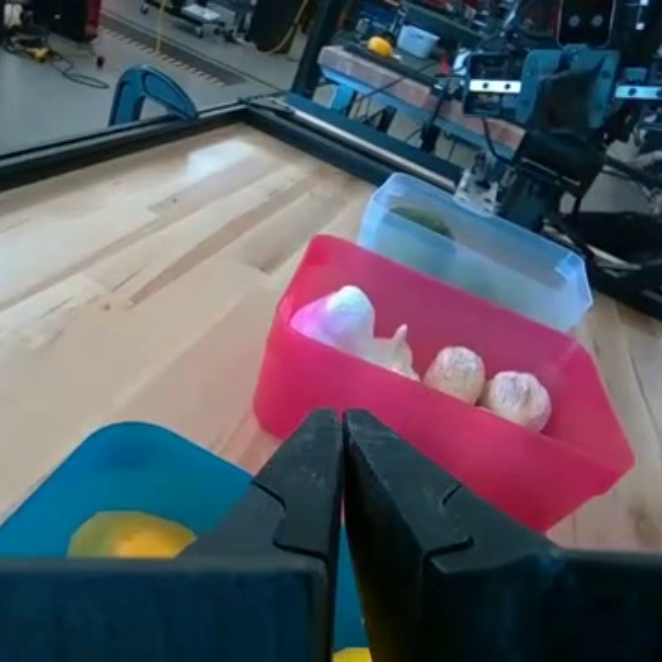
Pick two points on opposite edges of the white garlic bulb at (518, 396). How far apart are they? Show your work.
Actual size ≈ 3.9 cm
Opposite edges: (488, 384), (551, 410)
Size in pixels = √((551 − 488)² + (410 − 384)²) = 68 px
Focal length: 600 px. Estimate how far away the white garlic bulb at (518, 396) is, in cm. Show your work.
Depth = focal length × actual size / size in pixels = 600 × 3.9 / 68 = 34.4 cm
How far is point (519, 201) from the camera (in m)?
0.68
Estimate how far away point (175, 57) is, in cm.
440.4
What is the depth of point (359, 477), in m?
0.08
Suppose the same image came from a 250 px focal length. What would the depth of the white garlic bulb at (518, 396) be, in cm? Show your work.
Depth = focal length × actual size / size in pixels = 250 × 3.9 / 68 = 14.3 cm
